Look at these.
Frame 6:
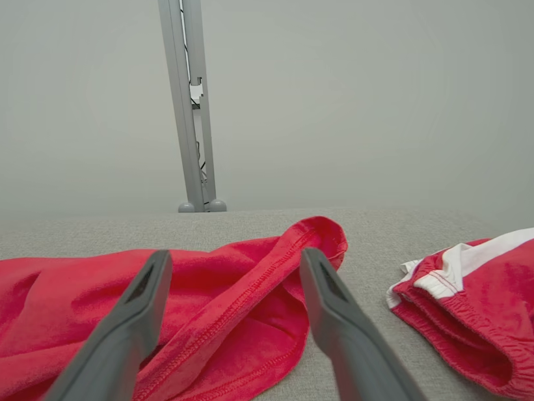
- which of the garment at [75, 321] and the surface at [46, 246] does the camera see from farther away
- the surface at [46, 246]
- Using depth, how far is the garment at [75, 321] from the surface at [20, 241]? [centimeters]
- 27 cm
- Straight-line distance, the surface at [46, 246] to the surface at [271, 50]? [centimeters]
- 50 cm
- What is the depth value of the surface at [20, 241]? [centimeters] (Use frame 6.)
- 36 cm
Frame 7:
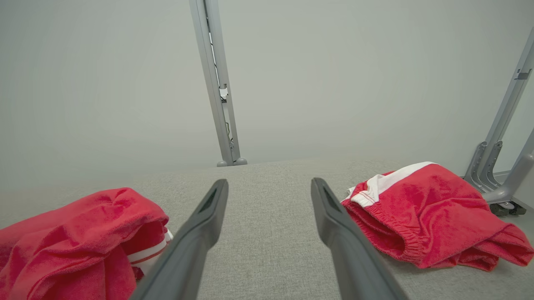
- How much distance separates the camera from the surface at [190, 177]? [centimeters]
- 42 cm
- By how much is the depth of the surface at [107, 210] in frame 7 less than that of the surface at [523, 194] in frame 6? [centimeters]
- 62 cm
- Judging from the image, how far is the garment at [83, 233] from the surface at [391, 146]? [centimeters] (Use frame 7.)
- 87 cm
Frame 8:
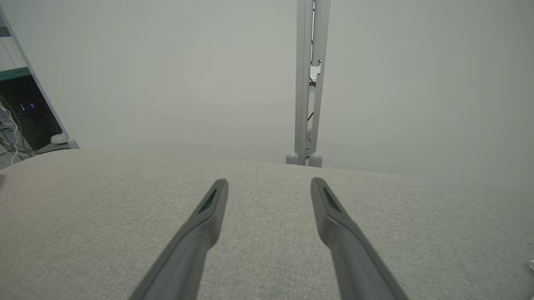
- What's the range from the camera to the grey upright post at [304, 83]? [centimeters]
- 54 cm
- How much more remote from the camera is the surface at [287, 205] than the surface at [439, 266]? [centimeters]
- 7 cm
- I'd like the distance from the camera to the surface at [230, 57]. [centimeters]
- 55 cm
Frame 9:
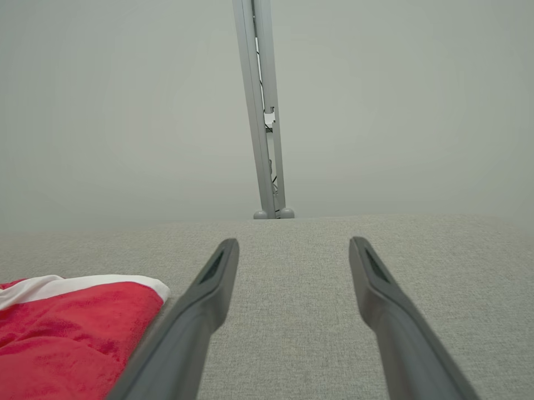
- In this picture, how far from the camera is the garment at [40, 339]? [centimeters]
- 21 cm
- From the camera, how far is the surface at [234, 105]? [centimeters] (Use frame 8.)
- 62 cm
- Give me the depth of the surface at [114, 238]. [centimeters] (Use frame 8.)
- 22 cm
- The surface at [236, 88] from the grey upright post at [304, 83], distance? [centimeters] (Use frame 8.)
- 19 cm
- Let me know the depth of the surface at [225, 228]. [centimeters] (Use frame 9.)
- 43 cm
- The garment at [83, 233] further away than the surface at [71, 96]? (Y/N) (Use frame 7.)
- N
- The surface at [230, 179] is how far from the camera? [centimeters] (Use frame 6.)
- 72 cm
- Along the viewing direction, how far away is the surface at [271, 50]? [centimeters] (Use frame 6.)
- 62 cm
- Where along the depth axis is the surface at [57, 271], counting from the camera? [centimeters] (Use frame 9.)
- 36 cm
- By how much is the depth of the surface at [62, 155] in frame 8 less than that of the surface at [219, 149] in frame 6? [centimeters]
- 23 cm
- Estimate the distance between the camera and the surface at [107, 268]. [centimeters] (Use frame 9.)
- 35 cm
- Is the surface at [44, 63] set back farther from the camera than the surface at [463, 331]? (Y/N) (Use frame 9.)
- Y
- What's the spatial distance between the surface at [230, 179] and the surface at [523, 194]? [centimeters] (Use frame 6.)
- 66 cm
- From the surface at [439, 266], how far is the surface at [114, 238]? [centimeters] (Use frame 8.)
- 33 cm
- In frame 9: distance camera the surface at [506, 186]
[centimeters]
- 64 cm
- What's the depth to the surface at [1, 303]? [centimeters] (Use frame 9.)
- 24 cm
